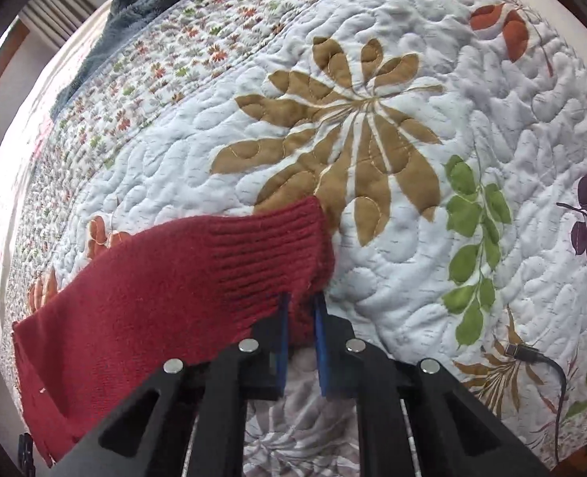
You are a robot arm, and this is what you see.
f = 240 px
The spot at x=357, y=383 and the spot at x=303, y=313: which one is nearer to the camera? Answer: The spot at x=357, y=383
The spot at x=234, y=381 and the spot at x=440, y=424: which one is nearer to the camera? Answer: The spot at x=440, y=424
I want to know how far the spot at x=413, y=422 is from the camera. I need it in centimetres. Answer: 5.3 centimeters
How far away from the viewer does the spot at x=222, y=405 sit (centimetres)? Answer: 5.3 centimeters
Need depth of the spot at x=376, y=432 from the camera. I need it in centimetres. Answer: 4.4 centimeters
Find the real distance, not the image one, between the spot at x=413, y=422 and the spot at x=222, y=405. I need it in centimetres. Answer: 5.9 centimeters
Say how far the spot at x=234, y=381 is from the spot at x=303, y=313. I need it in centimetres. Answer: 5.6 centimeters
